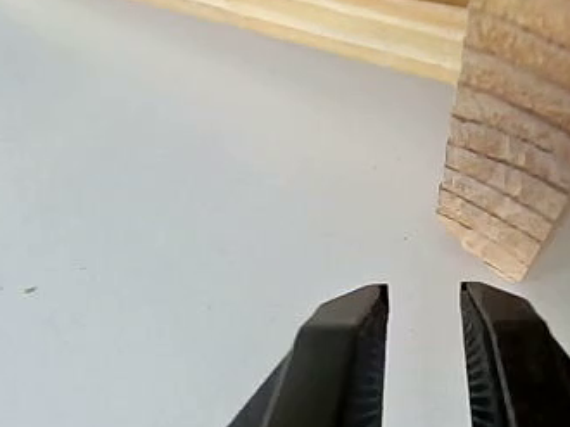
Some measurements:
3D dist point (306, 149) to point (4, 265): 89 millimetres.
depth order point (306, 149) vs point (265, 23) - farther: Point (265, 23).
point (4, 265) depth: 165 millimetres.
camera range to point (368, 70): 178 millimetres.
